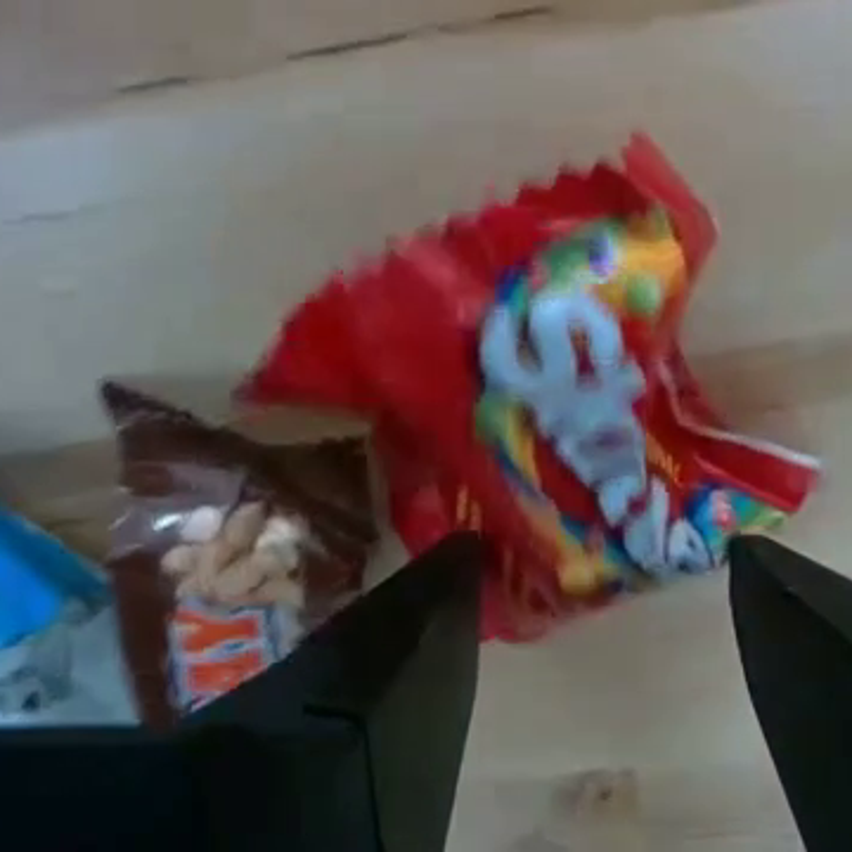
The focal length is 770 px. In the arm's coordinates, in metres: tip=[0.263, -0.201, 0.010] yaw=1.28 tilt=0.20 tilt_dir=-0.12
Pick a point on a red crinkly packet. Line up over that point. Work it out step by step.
Red crinkly packet: pixel (488, 341)
Where the gripper would land: (600, 504)
Gap right in the picture: about -0.015 m
Gap up in the picture: about 0.037 m
Picture right, in the arm's axes = (cos(yaw), sin(yaw)) = (cos(1.28), sin(1.28)) = (0.287, 0.958)
Picture up, in the arm's axes = (-sin(yaw), cos(yaw)) = (-0.958, 0.287)
Move = gap right * picture right + gap up * picture up = -0.015 * (0.287, 0.958) + 0.037 * (-0.958, 0.287) = (-0.040, -0.004) m
New position = tip + move = (0.263, -0.201) + (-0.040, -0.004) = (0.223, -0.205) m
Length of the move = sqrt((-0.040)^2 + (-0.004)^2) = 0.040 m
Already lined up (within 0.02 m)? 0.040 >= 0.02, so no
